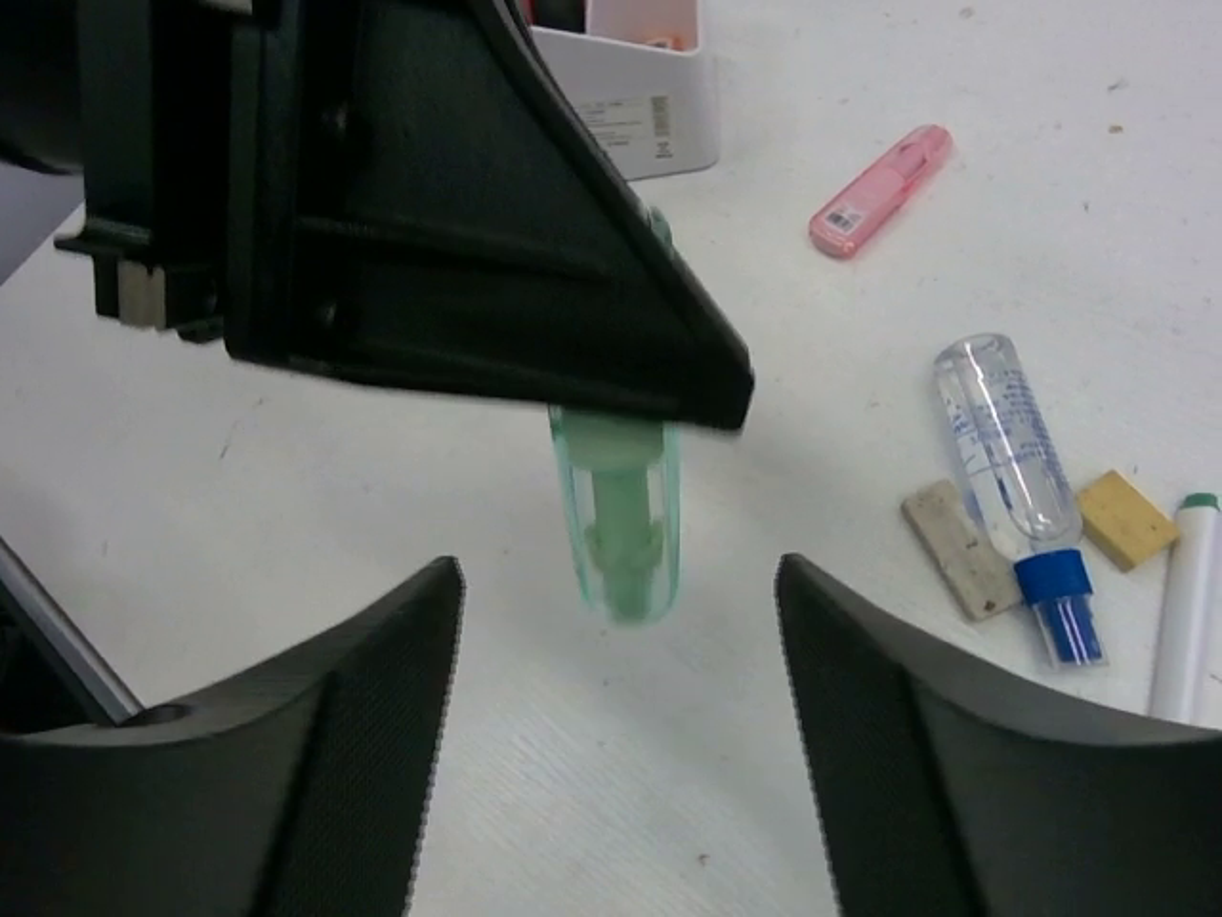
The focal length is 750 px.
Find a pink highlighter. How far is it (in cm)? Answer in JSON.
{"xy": [879, 191], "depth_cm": 35.6}
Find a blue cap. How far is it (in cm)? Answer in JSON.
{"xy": [1060, 604], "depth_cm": 26.1}
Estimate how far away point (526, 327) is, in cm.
12.3
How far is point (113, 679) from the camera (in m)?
0.367
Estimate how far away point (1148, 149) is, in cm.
34.5
